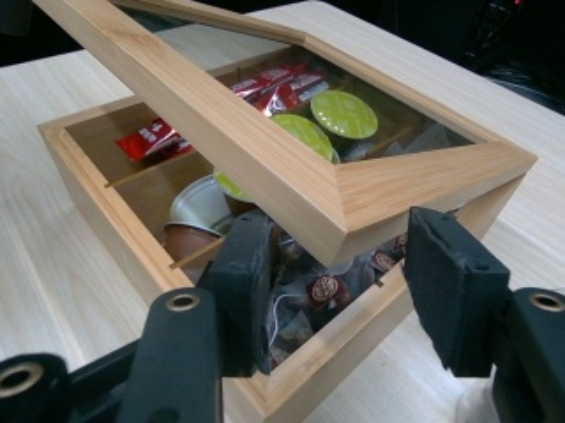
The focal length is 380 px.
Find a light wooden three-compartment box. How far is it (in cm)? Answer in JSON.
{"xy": [339, 205], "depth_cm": 9.7}
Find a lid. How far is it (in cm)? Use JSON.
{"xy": [267, 74], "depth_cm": 29.6}
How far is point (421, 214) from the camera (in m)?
0.093
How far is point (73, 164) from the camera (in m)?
0.220
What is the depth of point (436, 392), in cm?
22.7
